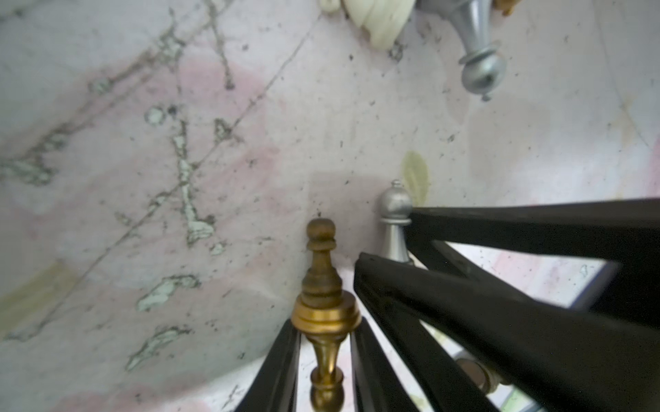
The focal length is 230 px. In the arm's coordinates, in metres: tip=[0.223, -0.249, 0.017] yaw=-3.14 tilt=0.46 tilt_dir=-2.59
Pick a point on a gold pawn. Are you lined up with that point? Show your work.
Gold pawn: pixel (326, 316)
Spot straight below the gripper: (326, 331)
Gap right in the picture: about -0.005 m
Gap up in the picture: about 0.017 m
Picture right, in the arm's axes = (cos(yaw), sin(yaw)) = (cos(-3.14), sin(-3.14)) = (-1.000, -0.002)
Picture up, in the arm's axes = (-sin(yaw), cos(yaw)) = (0.002, -1.000)
Move = gap right * picture right + gap up * picture up = -0.005 * (-1.000, -0.002) + 0.017 * (0.002, -1.000) = (0.005, -0.017) m
Target = tip + move = (0.223, -0.249) + (0.005, -0.017) = (0.228, -0.266) m
Distance to move = sqrt(0.005^2 + (-0.017)^2) = 0.018 m
Lined up (within 0.02 m)? 0.018 < 0.02, so yes
